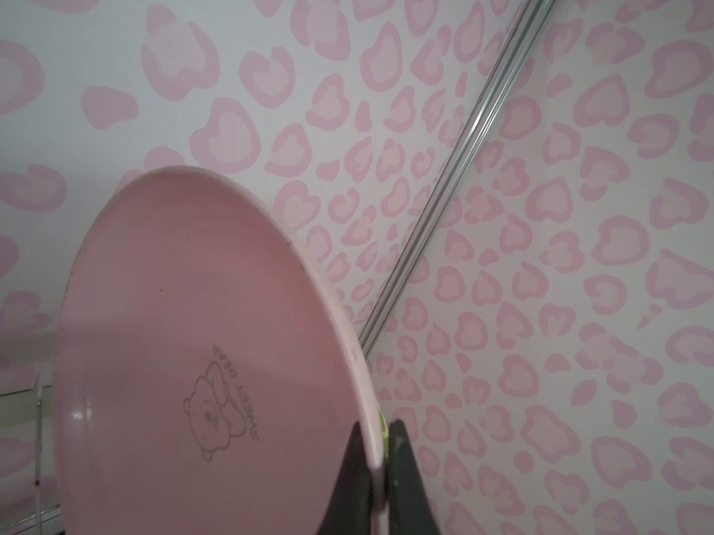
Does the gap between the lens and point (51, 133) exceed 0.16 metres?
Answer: yes
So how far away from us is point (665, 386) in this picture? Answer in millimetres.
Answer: 397 millimetres
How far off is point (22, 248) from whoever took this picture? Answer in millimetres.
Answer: 273 millimetres
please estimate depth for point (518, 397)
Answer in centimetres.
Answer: 52.4 centimetres
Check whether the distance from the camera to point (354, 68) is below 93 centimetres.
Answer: yes
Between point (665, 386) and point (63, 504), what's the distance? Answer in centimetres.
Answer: 63.9 centimetres
